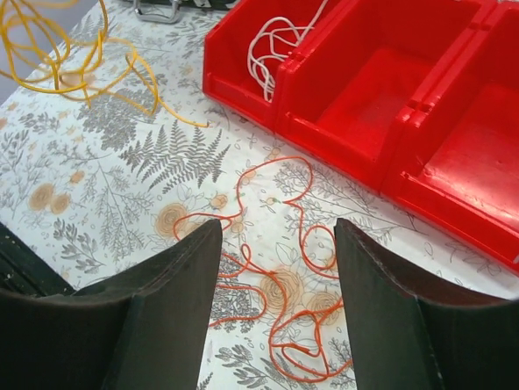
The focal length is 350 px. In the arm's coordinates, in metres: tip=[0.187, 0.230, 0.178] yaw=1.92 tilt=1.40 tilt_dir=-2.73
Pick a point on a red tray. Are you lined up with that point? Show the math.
Red tray: pixel (444, 55)
Where the gripper would land if lowered straight down: (339, 300)
Gap right in the image: about 0.110 m
Gap up in the image: about 0.163 m
Image right, in the arm's axes = (cos(yaw), sin(yaw)) = (cos(1.92), sin(1.92)) = (-0.342, 0.940)
Image up, in the arm's axes = (-sin(yaw), cos(yaw)) = (-0.940, -0.342)
Move = gap right * image right + gap up * image up = 0.110 * (-0.342, 0.940) + 0.163 * (-0.940, -0.342) = (-0.191, 0.048) m
Target = tip + move = (0.187, 0.230) + (-0.191, 0.048) = (-0.004, 0.278) m
Distance to move = sqrt((-0.191)^2 + 0.048^2) = 0.197 m
Lined up (within 0.02 m)? 0.197 >= 0.02, so no
